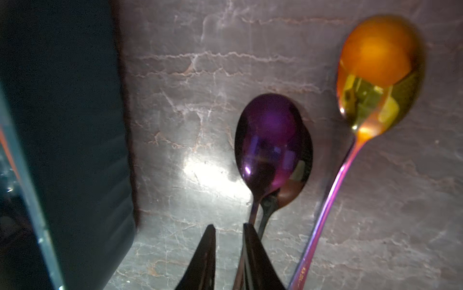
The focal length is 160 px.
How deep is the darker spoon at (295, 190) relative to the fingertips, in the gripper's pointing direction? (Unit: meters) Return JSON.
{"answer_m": 0.016}
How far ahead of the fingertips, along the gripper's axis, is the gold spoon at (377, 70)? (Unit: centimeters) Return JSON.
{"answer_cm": 2.1}
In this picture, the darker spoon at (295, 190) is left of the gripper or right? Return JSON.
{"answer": "right"}
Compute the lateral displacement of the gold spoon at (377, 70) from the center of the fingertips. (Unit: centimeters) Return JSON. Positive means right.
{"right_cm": 7.0}
